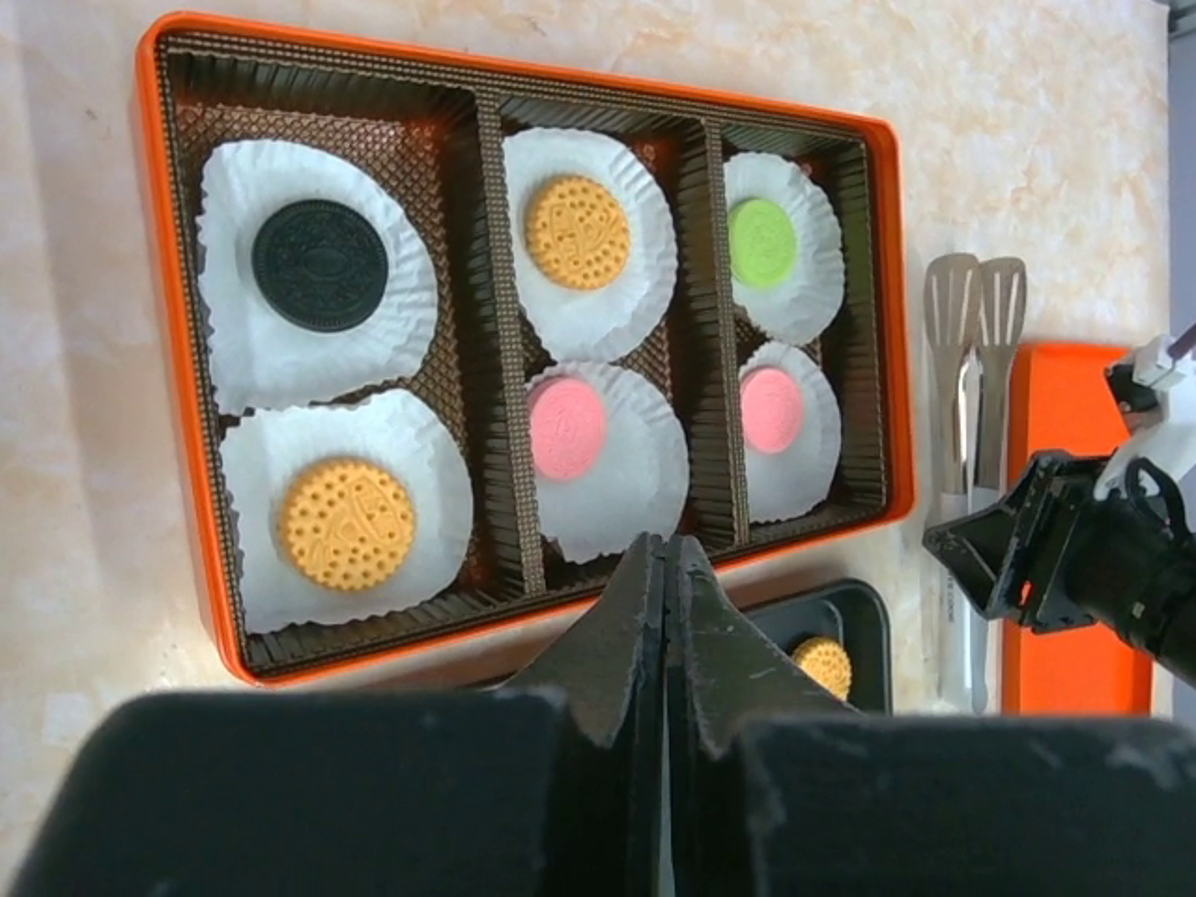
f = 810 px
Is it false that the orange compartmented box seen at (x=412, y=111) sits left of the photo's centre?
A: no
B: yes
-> A
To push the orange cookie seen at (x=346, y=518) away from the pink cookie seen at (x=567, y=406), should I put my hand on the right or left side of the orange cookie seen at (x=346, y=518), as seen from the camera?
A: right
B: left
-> A
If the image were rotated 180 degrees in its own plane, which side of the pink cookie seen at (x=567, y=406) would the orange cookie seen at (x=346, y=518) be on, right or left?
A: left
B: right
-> B
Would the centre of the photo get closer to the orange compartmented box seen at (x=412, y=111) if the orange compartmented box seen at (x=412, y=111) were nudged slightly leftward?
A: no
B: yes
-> A
